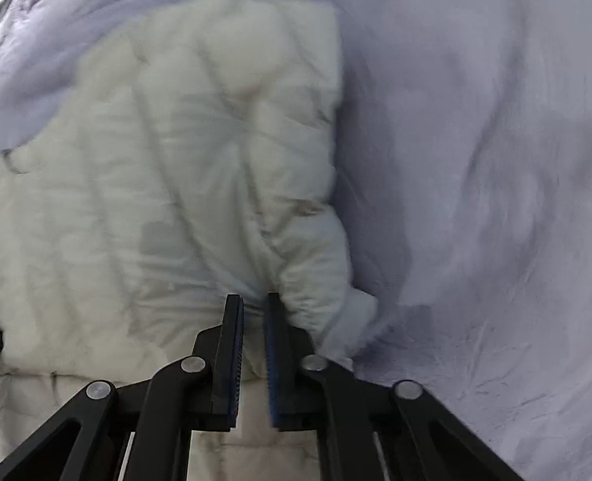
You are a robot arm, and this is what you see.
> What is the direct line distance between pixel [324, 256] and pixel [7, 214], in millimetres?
253mm
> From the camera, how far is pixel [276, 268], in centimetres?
9.7cm
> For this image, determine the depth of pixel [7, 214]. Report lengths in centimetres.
16.7cm
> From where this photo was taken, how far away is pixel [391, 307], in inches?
4.5in
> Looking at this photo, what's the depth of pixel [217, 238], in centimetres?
10.0cm
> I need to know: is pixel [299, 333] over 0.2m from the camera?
No
